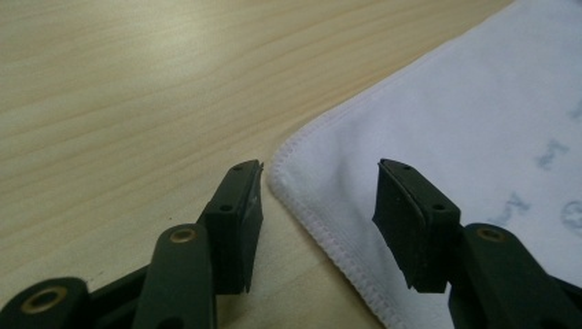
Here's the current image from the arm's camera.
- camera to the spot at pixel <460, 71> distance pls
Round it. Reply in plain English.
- The spot at pixel <460, 71> is at a depth of 18 centimetres.
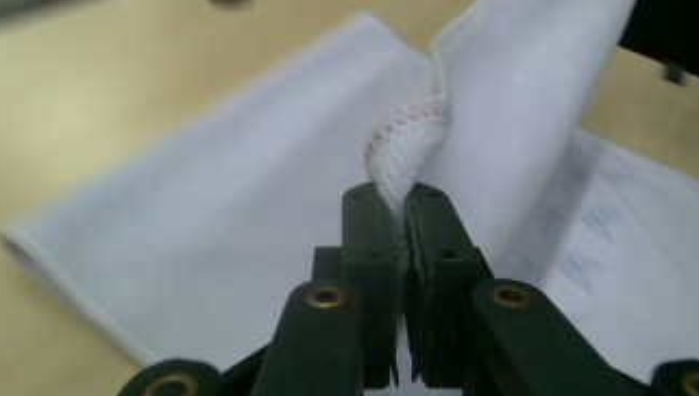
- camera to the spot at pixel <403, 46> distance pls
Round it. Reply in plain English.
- The spot at pixel <403, 46> is at a depth of 48 centimetres.
